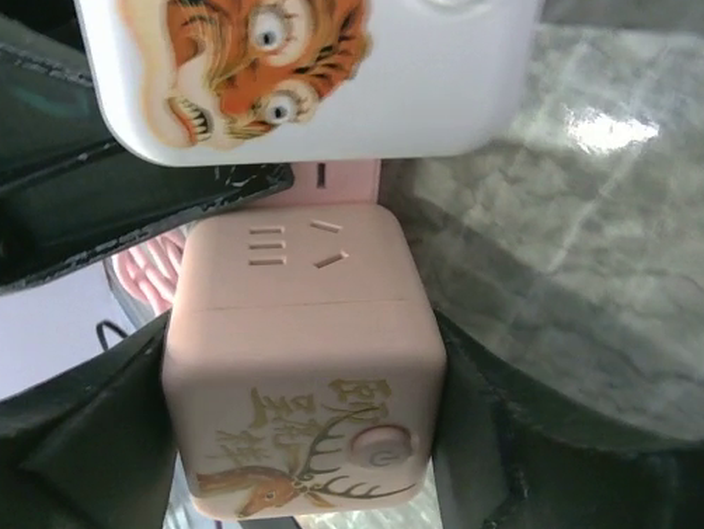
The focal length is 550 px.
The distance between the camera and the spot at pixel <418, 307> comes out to 11.7cm.
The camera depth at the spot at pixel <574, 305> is 12.4cm.
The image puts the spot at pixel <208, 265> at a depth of 12.5cm.
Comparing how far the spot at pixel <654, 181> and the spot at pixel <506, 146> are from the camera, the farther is the spot at pixel <506, 146>.
